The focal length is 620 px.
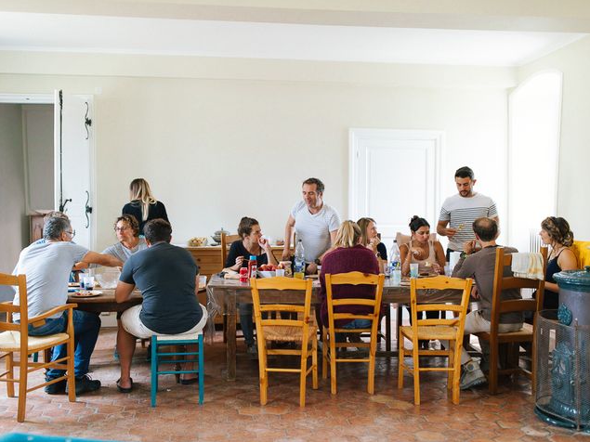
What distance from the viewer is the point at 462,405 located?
13.8 feet

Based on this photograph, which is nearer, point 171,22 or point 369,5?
point 369,5

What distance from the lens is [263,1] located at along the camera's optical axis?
441cm

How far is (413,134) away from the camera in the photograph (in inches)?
297

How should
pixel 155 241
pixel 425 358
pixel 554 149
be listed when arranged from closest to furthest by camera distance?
pixel 155 241
pixel 425 358
pixel 554 149

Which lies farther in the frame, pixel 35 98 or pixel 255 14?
pixel 35 98

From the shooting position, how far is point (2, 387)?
179 inches

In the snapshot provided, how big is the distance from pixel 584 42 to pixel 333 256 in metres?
3.64

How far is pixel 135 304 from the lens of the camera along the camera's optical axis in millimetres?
4517

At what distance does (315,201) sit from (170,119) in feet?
8.23

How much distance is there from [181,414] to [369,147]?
443cm

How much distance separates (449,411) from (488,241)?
4.17 ft

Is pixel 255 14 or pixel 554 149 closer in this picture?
pixel 255 14

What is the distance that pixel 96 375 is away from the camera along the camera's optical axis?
4849 mm

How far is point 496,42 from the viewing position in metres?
6.51

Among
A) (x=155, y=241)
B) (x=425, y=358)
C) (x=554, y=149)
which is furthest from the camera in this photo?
(x=554, y=149)

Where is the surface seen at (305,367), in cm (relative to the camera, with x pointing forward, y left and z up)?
(414, -7, -98)

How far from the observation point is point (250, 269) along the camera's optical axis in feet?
15.9

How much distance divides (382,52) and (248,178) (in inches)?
83.2

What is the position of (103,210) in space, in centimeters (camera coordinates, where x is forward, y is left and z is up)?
(713, 221, 12)

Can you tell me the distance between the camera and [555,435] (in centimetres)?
367

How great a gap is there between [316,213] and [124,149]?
2.72 metres

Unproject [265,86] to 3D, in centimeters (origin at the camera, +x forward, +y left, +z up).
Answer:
(731, 35, 159)
